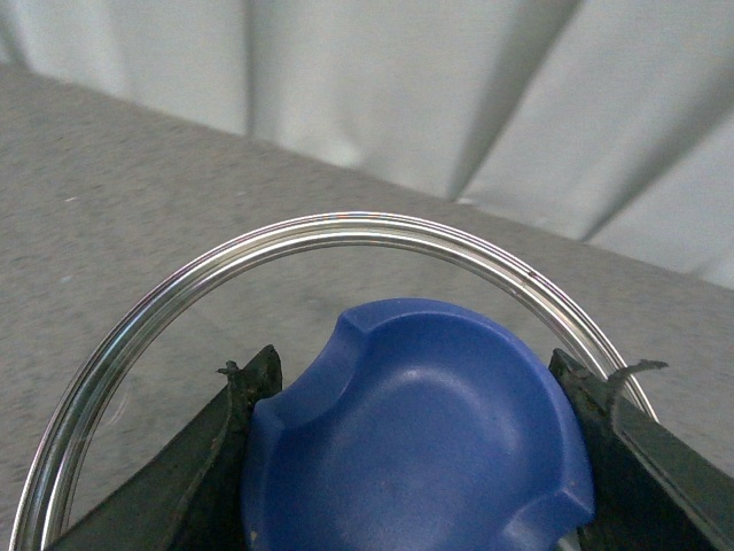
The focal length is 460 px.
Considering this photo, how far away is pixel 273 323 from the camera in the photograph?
30.5cm

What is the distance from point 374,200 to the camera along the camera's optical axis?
15.30 inches

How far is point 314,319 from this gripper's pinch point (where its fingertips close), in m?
0.216

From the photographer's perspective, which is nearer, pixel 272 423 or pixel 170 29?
pixel 272 423

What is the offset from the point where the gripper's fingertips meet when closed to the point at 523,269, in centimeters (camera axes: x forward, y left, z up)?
(4.5, -4.0, 2.3)

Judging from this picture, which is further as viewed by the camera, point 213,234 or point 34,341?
point 213,234

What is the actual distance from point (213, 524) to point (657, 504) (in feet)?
0.216

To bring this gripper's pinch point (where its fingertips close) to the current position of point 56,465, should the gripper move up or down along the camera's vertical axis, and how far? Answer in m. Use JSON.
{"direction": "down", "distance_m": 0.027}

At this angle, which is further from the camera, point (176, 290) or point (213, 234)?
point (213, 234)

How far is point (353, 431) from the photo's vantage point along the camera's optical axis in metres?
0.081

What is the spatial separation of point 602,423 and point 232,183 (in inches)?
13.50

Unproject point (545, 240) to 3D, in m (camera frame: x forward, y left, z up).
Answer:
(0.403, -0.158, 0.037)

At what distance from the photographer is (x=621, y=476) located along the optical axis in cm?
7.5

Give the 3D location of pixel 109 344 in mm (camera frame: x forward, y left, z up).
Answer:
(125, 71, -17)

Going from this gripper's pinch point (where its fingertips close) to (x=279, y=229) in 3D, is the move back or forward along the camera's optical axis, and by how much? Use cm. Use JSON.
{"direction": "forward", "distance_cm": 4.4}

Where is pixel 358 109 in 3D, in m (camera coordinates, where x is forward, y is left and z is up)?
(0.359, 0.006, 0.136)

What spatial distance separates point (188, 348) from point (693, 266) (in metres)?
0.425

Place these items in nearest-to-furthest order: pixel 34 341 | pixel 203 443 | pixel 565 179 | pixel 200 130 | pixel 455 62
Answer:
pixel 203 443, pixel 34 341, pixel 455 62, pixel 565 179, pixel 200 130

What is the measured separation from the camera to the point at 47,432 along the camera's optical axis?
115 millimetres

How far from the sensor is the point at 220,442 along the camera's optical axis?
7.0 centimetres

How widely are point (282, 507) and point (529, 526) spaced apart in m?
0.040

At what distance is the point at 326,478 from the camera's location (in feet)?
0.253

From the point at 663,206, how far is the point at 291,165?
0.303m

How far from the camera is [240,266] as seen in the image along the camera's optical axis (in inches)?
5.59

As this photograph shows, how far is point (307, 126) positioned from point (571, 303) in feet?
1.005

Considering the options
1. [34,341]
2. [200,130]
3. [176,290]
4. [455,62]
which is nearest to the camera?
[176,290]

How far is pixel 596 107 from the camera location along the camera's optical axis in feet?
0.996
